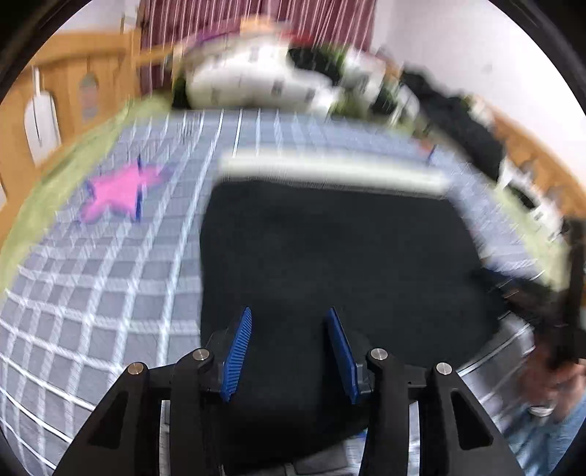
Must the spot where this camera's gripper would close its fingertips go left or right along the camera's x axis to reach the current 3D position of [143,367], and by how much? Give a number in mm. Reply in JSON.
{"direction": "left", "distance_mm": 54}

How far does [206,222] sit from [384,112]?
67.2cm

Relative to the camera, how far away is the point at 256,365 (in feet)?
0.369

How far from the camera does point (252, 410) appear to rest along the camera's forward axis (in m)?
0.098

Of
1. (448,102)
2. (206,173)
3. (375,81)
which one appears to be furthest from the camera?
(448,102)

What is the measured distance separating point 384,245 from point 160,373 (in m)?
0.181

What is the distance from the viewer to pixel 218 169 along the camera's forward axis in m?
0.306

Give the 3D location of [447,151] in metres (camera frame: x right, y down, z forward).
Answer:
(0.610, -0.400, 0.641)

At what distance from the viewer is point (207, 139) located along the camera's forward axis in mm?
375

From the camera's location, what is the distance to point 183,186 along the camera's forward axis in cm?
27.0

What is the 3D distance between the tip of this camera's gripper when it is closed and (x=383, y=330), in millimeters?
64

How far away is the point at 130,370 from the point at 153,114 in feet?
2.534

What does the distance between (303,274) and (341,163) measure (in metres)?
0.153

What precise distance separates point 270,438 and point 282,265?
113 mm

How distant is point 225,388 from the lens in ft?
0.211

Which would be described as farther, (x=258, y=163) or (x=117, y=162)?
(x=117, y=162)

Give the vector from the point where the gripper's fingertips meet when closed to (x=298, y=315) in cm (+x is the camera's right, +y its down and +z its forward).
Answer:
(0.6, 0.2, 0.5)

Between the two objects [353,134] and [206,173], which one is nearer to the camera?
[206,173]

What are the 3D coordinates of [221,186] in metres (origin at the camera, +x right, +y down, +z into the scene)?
(-0.067, -0.068, 0.209)

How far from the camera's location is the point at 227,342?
0.087m

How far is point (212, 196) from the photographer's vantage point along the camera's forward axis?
7.99 inches

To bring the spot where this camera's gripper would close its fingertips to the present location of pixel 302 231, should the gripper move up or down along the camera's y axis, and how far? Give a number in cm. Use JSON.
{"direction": "up", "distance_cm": 5.4}

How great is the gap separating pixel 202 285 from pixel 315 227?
99mm

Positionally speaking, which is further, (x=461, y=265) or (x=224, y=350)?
(x=461, y=265)

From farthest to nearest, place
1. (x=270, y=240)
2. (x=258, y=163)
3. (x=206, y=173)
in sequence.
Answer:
(x=206, y=173) > (x=258, y=163) > (x=270, y=240)

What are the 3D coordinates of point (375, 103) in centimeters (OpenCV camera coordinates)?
(25.4, -44.7, 51.8)

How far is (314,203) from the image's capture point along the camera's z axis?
200mm
